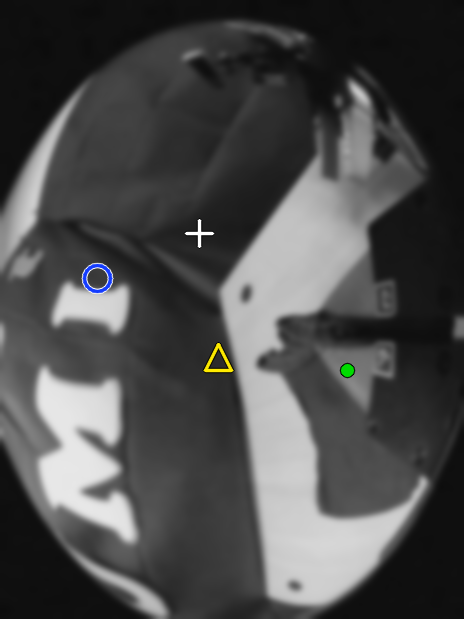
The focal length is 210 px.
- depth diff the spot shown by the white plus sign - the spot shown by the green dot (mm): 595
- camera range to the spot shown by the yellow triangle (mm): 536
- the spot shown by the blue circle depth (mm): 463
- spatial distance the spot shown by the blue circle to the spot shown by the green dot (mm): 636
